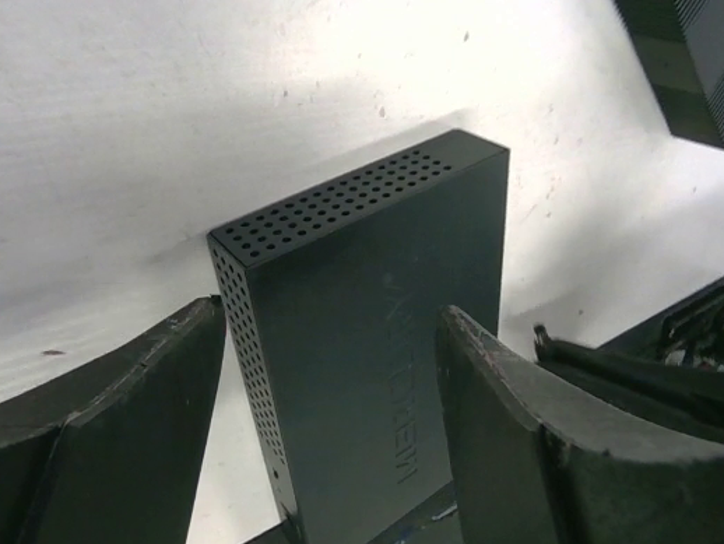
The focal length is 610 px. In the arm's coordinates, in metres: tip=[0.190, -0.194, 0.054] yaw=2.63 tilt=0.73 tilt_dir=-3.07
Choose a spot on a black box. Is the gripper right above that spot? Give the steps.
Black box: at (344, 265)
Where the gripper would land: (282, 276)
Offset right in the image ≈ 0.020 m
Offset up in the image ≈ -0.004 m
Image right, in the arm's axes = (cos(yaw), sin(yaw)) = (cos(2.63), sin(2.63)) = (-0.872, 0.490)
Image up, in the arm's axes = (-sin(yaw), cos(yaw)) = (-0.490, -0.872)
Move = offset right * image right + offset up * image up = 0.020 * (-0.872, 0.490) + (-0.004) * (-0.490, -0.872) = (-0.015, 0.013) m
Goal = tip + move = (0.190, -0.194) + (-0.015, 0.013) = (0.175, -0.181) m
Length of the move = sqrt((-0.015)^2 + 0.013^2) = 0.01985 m
Lined up (within 0.02 m)? 0.01985 < 0.02, so yes
